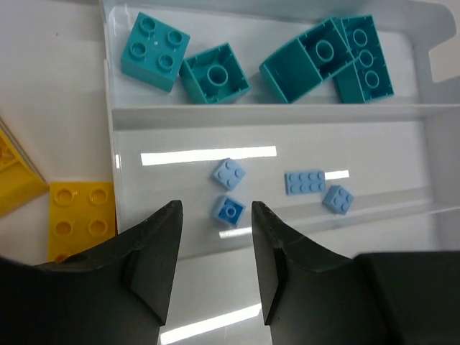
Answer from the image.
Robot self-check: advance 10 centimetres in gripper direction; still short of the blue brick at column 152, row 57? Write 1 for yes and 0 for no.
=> 0
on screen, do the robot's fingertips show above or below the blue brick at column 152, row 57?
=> below
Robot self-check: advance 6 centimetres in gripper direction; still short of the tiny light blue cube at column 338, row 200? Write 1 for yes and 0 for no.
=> 0
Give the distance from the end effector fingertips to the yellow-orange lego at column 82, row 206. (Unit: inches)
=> 2.8
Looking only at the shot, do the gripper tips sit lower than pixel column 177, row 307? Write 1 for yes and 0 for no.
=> 0
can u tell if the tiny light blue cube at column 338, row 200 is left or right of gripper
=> right
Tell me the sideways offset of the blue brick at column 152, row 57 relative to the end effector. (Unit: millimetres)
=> left 38
